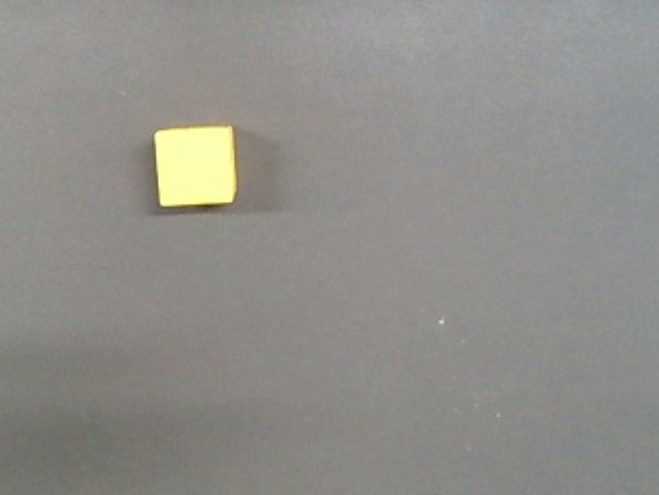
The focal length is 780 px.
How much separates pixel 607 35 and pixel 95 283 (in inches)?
16.03

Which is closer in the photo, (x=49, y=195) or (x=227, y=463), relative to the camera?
(x=49, y=195)

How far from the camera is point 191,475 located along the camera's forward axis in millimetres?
594

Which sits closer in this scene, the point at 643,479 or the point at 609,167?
the point at 609,167

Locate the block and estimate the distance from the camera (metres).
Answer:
[195,165], 0.501 metres

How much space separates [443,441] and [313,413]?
0.102 m

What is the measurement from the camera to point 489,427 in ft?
1.992

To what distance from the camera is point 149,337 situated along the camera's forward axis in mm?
574

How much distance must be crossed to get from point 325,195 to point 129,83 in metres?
0.163

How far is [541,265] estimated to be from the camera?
59.0 centimetres

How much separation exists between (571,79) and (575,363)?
20.9cm

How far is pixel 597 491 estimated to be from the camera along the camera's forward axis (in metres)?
0.623

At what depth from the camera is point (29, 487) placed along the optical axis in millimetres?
585

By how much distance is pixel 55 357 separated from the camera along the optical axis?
1.871 feet

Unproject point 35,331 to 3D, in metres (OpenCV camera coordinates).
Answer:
(-0.223, 0.064, 0.566)

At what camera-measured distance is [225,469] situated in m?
0.596

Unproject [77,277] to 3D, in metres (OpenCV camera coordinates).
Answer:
(-0.189, 0.022, 0.563)
